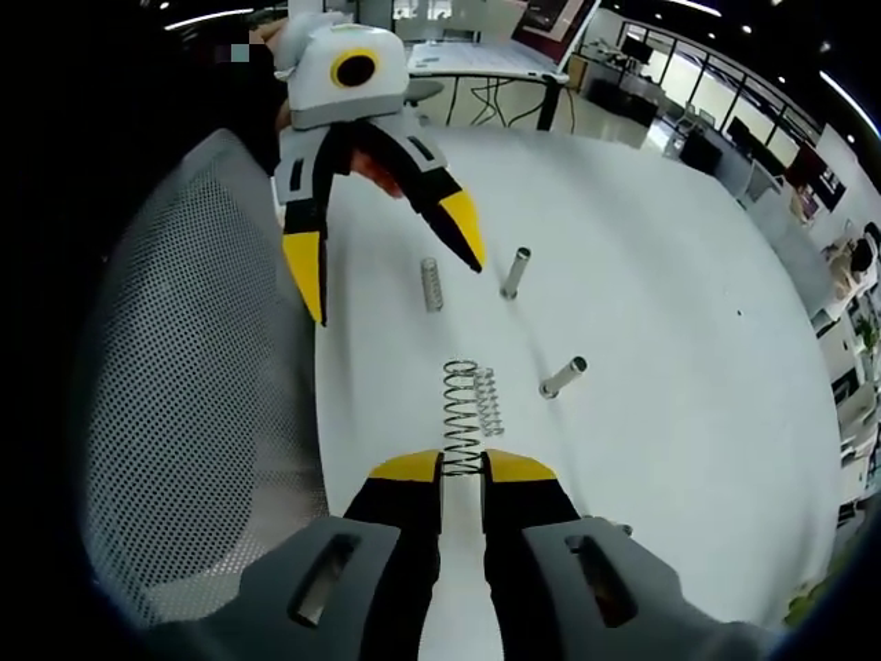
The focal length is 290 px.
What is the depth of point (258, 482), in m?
0.150
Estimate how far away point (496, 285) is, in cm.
28.0
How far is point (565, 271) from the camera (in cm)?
29.8
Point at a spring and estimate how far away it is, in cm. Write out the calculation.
Position in the image: (485, 379)
Edges: (481, 368), (493, 436)
Size in pixels = √((493 − 481)² + (436 − 368)²) = 69 px
Actual size ≈ 5.6 cm
Distance from the camera = focal length × actual size / size in pixels = 290 × 5.6 / 69 = 23.5 cm
